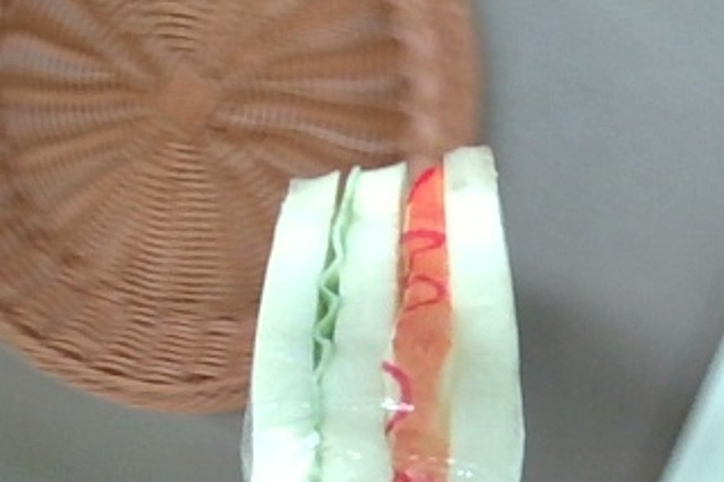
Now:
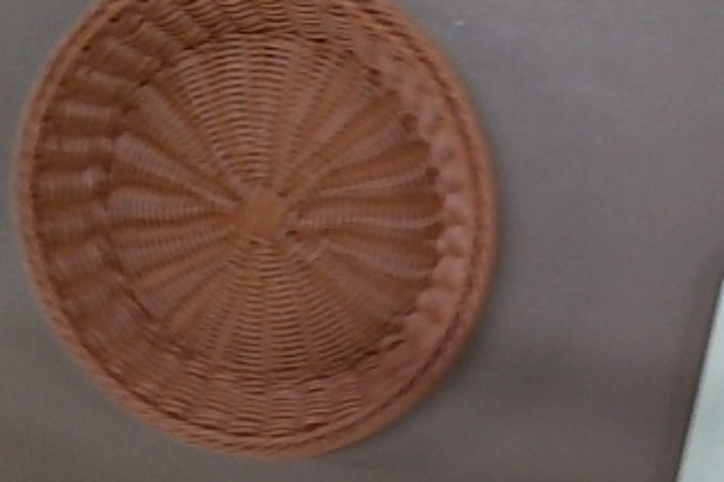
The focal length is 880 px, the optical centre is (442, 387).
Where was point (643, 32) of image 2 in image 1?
out of view
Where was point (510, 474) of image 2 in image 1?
hidden
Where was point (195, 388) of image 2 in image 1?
[66, 303]
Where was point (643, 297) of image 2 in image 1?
[644, 294]
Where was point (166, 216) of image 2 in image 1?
[65, 78]
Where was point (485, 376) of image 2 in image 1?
hidden
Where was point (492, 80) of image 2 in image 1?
out of view
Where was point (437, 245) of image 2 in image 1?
hidden
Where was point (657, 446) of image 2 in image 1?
out of view
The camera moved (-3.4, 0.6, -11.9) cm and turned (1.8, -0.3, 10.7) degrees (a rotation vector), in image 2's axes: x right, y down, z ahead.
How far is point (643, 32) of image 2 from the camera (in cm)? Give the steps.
Same point in image 1: out of view, so can't triangulate
Depth: about 51.4 cm
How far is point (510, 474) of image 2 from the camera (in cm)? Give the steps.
Same point in image 1: hidden, so can't triangulate
Depth: about 59.1 cm
